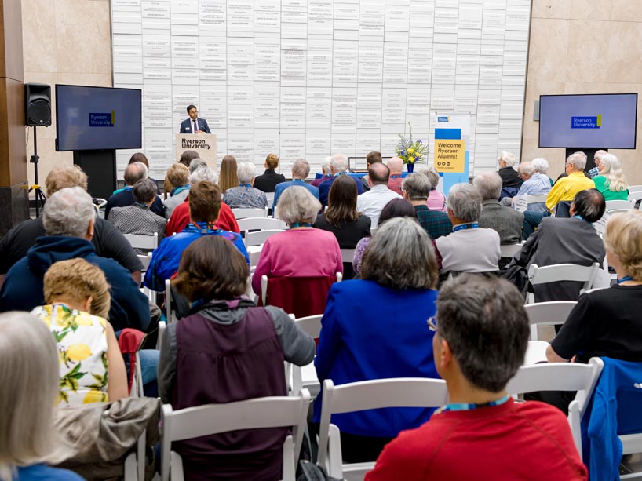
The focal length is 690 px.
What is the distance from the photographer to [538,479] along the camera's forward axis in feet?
5.09

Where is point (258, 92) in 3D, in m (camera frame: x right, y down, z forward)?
(-1.15, -2.72, 12.68)

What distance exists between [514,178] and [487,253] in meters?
5.17

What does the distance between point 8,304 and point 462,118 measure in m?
7.71

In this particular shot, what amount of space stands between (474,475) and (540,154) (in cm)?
1344

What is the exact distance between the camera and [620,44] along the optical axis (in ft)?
46.0

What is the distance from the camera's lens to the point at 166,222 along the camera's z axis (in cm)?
566

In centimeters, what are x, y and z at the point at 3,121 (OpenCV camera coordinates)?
(-328, -123, 711)

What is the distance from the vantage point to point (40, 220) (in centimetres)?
399

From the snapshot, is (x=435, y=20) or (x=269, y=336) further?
(x=435, y=20)

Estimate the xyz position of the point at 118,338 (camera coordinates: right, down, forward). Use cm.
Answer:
(-87, 42, 295)

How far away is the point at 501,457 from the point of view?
4.98 feet

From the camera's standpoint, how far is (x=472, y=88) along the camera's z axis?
44.7 feet

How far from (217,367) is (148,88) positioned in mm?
10479

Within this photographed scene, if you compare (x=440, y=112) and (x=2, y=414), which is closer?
(x=2, y=414)

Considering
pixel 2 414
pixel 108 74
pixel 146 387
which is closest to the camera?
pixel 2 414

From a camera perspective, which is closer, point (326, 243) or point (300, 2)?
point (326, 243)

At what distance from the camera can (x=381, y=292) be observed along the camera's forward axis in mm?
2830

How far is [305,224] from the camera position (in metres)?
4.42

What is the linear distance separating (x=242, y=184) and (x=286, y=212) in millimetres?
3178

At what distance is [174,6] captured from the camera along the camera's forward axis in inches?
469

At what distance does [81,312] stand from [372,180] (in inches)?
186

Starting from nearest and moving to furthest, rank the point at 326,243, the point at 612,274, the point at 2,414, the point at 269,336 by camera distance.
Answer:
1. the point at 2,414
2. the point at 269,336
3. the point at 326,243
4. the point at 612,274
